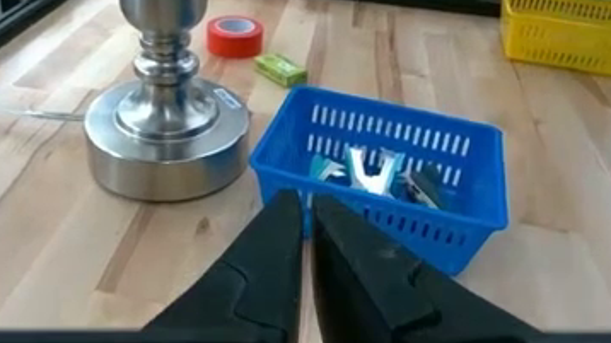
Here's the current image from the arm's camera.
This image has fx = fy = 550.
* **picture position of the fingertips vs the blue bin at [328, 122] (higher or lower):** lower
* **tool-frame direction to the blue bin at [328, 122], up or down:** down
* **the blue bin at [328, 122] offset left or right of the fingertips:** 4.5 cm to the right
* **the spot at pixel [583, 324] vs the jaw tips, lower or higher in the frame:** lower
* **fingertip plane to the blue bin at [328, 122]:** 30.6 cm
